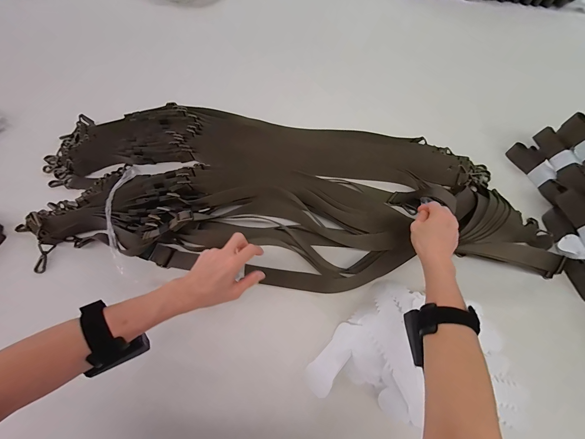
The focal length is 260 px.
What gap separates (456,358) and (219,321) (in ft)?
1.221

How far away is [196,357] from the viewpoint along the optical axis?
0.463m

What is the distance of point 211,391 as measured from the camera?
0.455m

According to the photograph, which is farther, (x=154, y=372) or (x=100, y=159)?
(x=100, y=159)

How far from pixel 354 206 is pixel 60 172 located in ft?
2.384

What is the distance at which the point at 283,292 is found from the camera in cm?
50.7

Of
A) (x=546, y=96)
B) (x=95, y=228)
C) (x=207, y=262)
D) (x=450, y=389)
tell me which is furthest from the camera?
(x=546, y=96)

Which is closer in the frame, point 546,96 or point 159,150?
point 159,150

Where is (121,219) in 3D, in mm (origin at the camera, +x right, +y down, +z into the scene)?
(-339, 0, 519)

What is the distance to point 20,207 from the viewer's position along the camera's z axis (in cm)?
61.9

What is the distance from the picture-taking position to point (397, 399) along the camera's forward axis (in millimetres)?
394

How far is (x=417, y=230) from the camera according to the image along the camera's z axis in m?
0.403

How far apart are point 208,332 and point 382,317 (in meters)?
0.308

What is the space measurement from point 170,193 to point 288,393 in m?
0.432

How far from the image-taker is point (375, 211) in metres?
0.519

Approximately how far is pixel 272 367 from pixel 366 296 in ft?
0.703

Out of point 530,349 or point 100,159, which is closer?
point 530,349

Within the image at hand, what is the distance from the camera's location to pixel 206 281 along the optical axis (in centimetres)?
35.2

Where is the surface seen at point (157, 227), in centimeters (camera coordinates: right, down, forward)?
(-26.0, 1.6, 50.4)

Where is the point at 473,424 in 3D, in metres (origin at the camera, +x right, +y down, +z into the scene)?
(0.154, 0.175, 0.224)

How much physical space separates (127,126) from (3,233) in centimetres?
35.7

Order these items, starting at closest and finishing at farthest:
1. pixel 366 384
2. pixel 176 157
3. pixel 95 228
pixel 366 384 < pixel 95 228 < pixel 176 157

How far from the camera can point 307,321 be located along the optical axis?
0.494 metres
